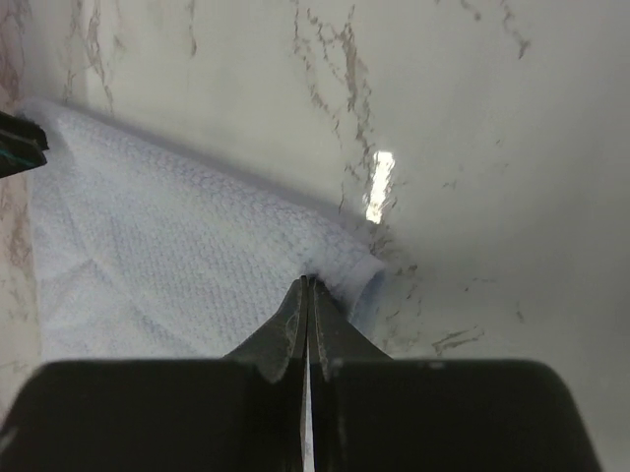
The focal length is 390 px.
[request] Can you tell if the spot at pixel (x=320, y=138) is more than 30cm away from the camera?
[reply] no
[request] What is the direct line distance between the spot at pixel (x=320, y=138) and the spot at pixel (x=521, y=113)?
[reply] The estimated distance from the spot at pixel (x=521, y=113) to the spot at pixel (x=320, y=138) is 6.5cm.
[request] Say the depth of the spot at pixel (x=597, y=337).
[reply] The camera depth at the spot at pixel (x=597, y=337) is 10.9cm.
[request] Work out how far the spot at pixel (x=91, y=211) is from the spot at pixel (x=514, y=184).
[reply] distance from the spot at pixel (x=91, y=211) to the spot at pixel (x=514, y=184) is roughly 21.9cm
